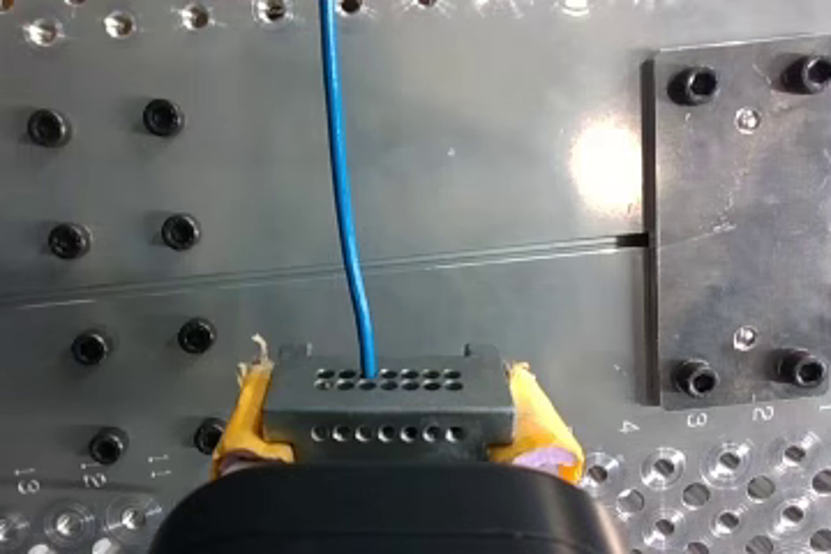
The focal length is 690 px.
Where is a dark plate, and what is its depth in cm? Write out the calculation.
Position in the image: (746, 220)
Opposite edges: (743, 42), (743, 402)
Size in pixels = 402 − 42 = 360 px
True size ≈ 9.9 cm
Depth = focal length × true size ÷ size in pixels = 690 × 9.9 ÷ 360 = 19.0 cm
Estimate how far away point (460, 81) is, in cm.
18.6
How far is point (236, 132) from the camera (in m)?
0.188
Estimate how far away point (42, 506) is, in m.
0.209
